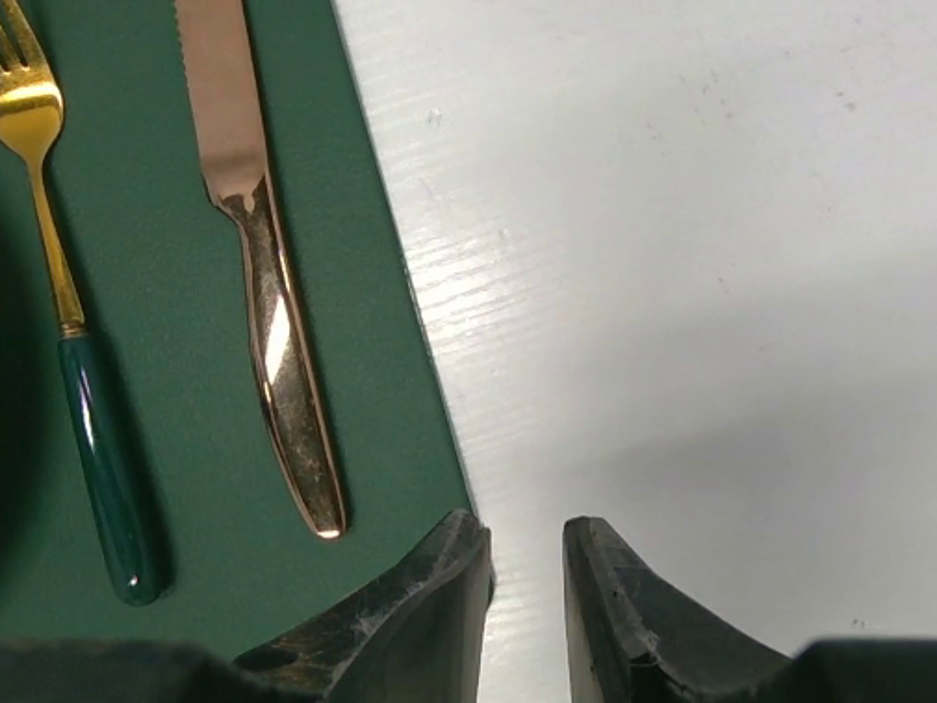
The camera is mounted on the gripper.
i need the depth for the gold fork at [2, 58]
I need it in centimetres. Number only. 19.9
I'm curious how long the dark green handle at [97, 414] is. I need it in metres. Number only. 0.081
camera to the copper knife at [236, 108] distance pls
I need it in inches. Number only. 7.9
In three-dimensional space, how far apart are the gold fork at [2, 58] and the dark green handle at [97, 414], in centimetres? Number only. 10.0
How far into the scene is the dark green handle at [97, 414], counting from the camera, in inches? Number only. 8.2
